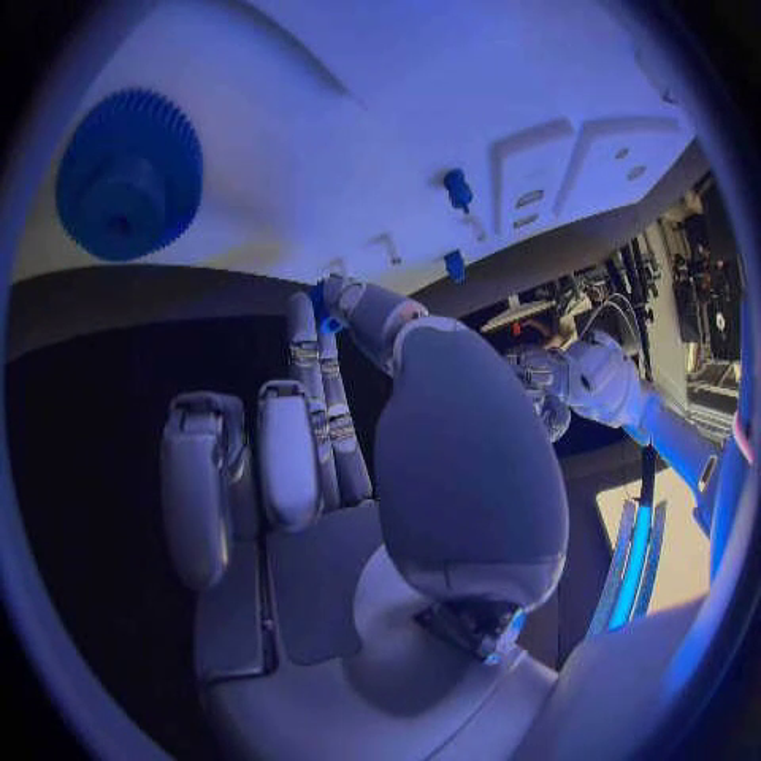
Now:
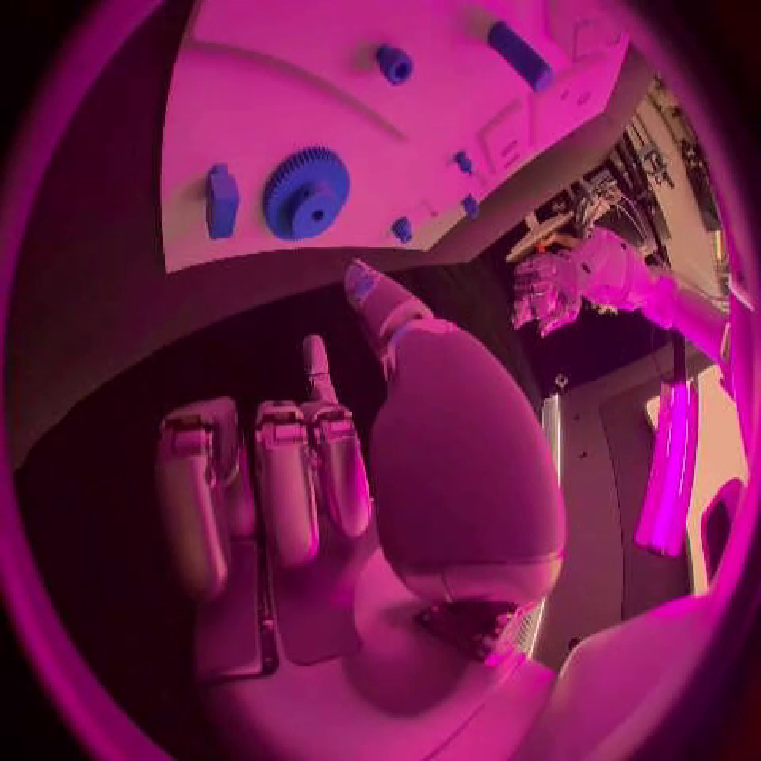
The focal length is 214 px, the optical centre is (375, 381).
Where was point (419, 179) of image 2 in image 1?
[377, 194]
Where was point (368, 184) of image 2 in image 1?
[269, 174]
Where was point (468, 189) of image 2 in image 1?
[457, 239]
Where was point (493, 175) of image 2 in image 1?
[496, 231]
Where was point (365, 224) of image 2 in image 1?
[279, 247]
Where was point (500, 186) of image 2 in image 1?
[497, 252]
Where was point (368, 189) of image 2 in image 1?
[271, 184]
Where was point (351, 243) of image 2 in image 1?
[259, 271]
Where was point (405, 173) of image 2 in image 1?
[347, 171]
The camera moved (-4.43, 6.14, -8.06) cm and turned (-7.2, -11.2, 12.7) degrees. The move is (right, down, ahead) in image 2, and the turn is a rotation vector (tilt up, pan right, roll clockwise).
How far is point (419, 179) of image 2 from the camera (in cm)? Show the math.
Same point in image 1: (377, 194)
Lens distortion: too large to triangulate
Depth: about 17.6 cm
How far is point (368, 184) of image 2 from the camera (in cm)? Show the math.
Same point in image 1: (269, 174)
Lens distortion: too large to triangulate
Depth: about 15.3 cm
